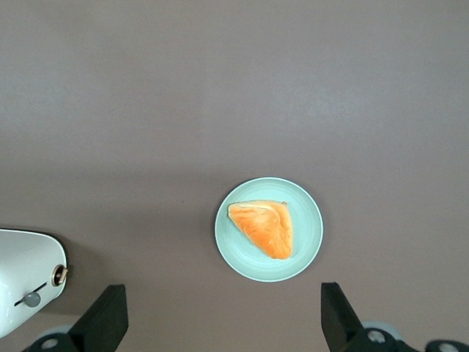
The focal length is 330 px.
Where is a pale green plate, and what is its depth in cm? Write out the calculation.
Location: (240, 254)
Edges: (215, 229), (322, 229)
Size in pixels = 322 - 215 = 107 px
Actual size ≈ 20.2 cm
Distance = focal length · actual size / size in pixels = 330 · 20.2 / 107 = 62.3 cm
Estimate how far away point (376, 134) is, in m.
0.616
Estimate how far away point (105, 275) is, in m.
0.650
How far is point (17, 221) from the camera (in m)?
0.641
